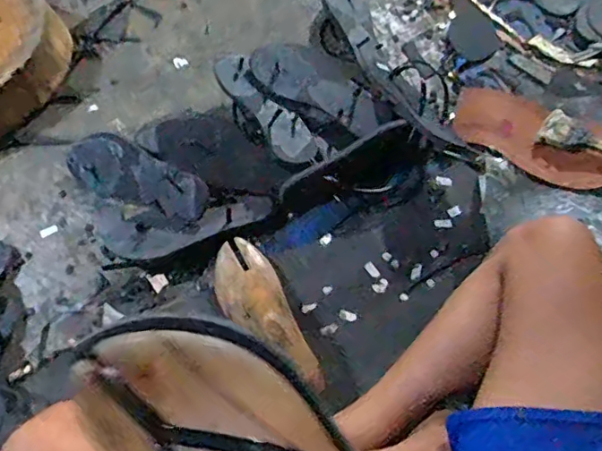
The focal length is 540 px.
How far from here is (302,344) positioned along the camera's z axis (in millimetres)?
663

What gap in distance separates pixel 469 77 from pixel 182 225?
531 millimetres

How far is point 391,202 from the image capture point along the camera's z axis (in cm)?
78.8

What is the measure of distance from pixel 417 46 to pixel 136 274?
0.615m

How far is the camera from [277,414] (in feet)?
0.870

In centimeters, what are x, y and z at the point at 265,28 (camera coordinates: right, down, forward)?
(-6.4, -35.7, 97.0)

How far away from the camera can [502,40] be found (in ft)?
3.076

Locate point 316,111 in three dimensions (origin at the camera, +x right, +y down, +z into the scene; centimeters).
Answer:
(2.4, -17.6, 82.8)

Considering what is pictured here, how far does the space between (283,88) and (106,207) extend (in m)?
0.326

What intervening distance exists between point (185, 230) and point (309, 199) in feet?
0.609

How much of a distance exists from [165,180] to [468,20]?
23.87 inches

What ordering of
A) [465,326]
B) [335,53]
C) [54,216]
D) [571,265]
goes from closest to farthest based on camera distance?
1. [465,326]
2. [571,265]
3. [54,216]
4. [335,53]

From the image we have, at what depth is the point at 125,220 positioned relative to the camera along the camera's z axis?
0.815 meters

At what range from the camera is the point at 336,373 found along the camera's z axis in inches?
27.24

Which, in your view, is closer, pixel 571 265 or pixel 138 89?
pixel 571 265

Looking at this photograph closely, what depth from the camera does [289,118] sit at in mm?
818

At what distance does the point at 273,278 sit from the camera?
0.723 meters

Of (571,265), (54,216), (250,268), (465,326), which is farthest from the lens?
(54,216)

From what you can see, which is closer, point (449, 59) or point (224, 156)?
point (224, 156)

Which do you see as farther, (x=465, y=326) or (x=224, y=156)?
(x=224, y=156)

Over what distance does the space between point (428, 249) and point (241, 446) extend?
0.554 metres

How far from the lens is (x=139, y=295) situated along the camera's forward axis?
2.532 feet

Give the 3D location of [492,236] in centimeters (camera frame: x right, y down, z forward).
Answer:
(24.5, 1.4, 68.6)
